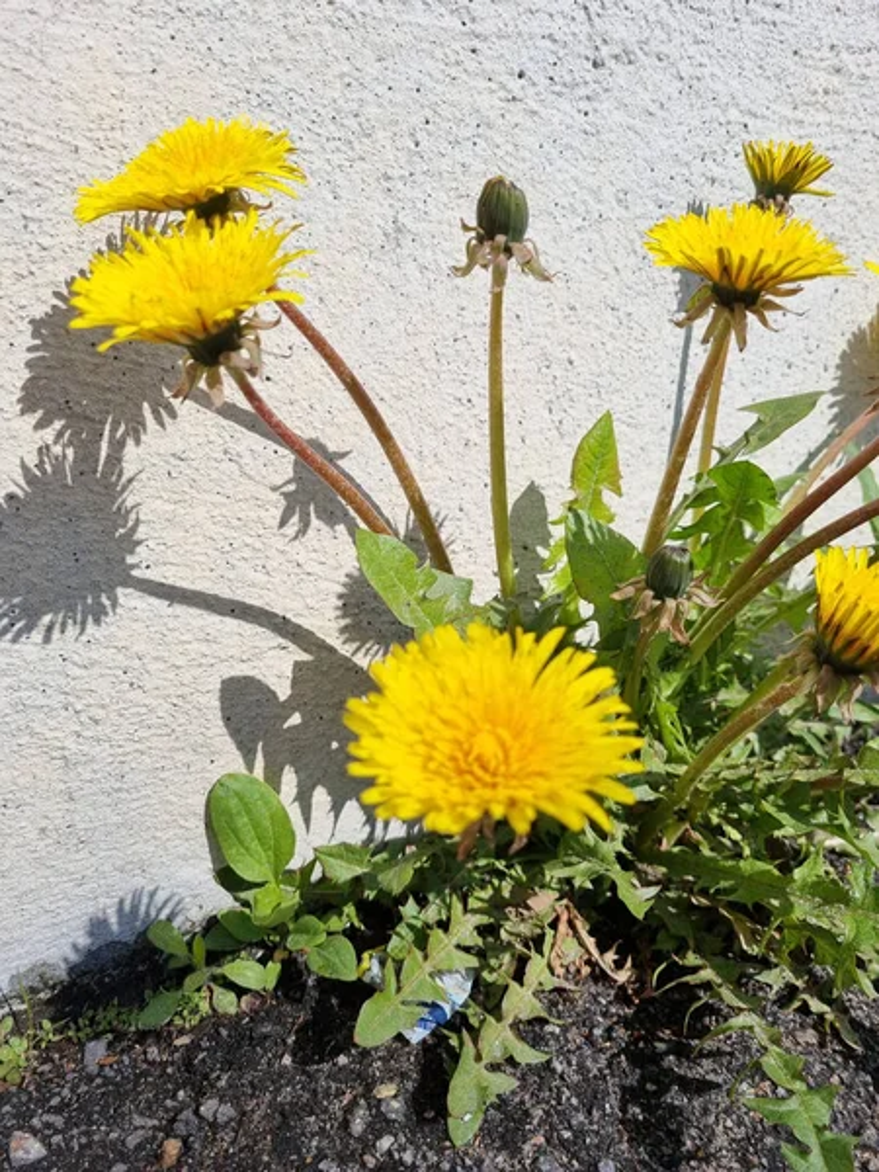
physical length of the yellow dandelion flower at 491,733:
4 centimeters.
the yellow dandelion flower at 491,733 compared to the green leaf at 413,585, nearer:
The yellow dandelion flower.
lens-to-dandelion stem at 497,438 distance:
29 centimeters.
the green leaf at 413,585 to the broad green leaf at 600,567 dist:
4 centimeters.
